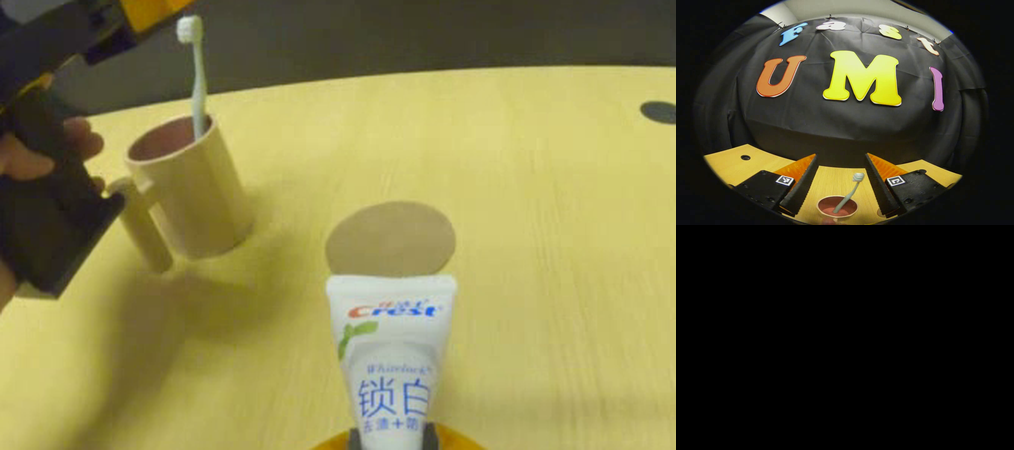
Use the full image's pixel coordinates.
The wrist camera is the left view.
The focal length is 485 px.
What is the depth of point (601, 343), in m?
0.250
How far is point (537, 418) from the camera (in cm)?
22.0
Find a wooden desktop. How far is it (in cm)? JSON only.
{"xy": [645, 302], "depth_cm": 26.7}
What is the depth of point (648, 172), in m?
0.367
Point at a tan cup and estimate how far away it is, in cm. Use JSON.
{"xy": [188, 188], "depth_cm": 30.3}
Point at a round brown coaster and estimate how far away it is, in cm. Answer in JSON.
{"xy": [390, 239], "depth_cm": 34.0}
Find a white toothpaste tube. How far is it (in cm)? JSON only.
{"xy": [392, 362], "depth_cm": 15.0}
